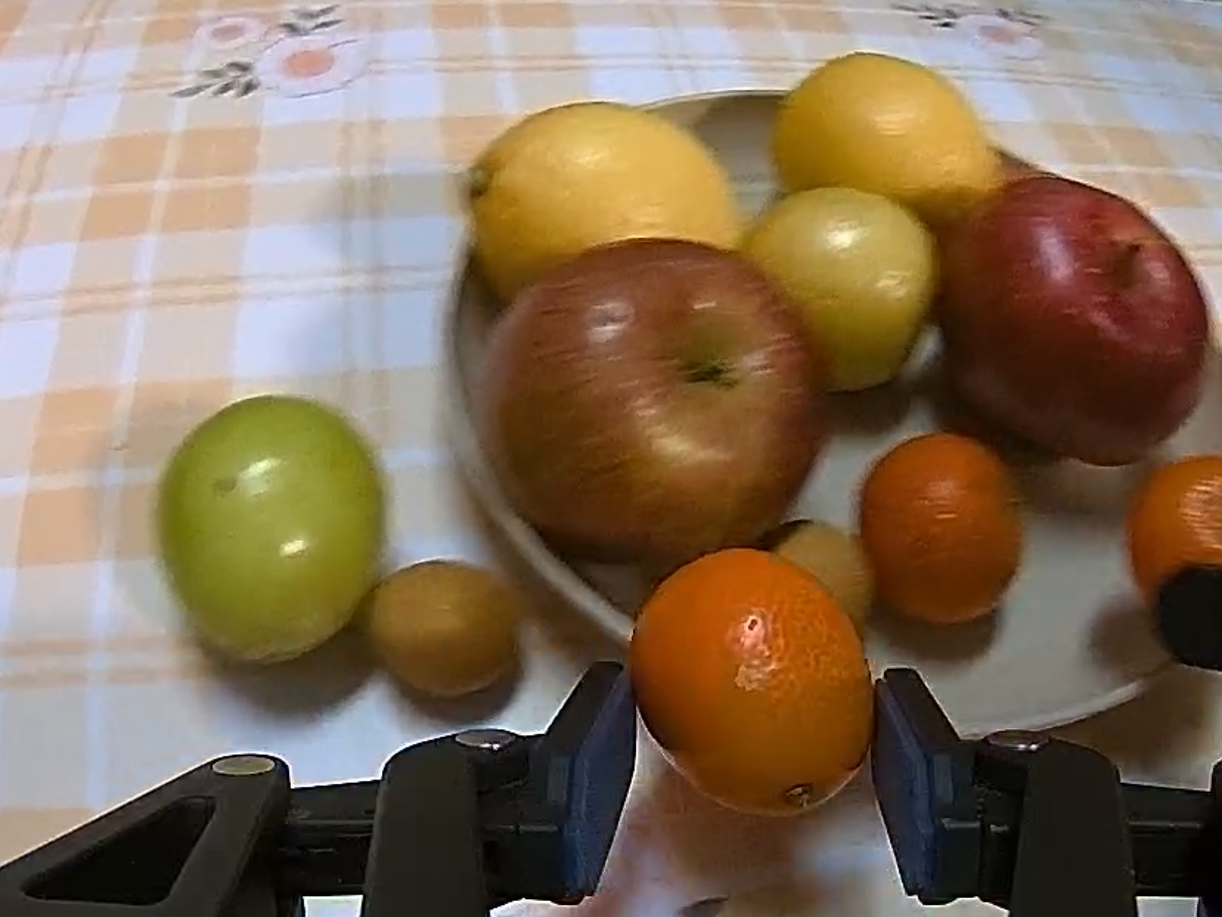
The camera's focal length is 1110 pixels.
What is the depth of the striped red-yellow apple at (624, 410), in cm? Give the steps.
Physical size ≈ 5.9 cm
Opposite edges: (490, 456), (807, 350)
Size in pixels = sqrt((807 - 490)^2 + (456 - 350)^2) = 334 px
Depth = focal length * physical size / size in pixels = 1110 * 5.9 / 334 = 19.6 cm
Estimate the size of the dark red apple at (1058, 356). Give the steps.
Physical size ≈ 6.1 cm
Opposite edges: (1028, 448), (1113, 193)
Size in pixels = sqrt((1113 - 1028)^2 + (448 - 193)^2) = 269 px
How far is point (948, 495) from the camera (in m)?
0.209
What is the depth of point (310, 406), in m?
0.190
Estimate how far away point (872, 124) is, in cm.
26.2
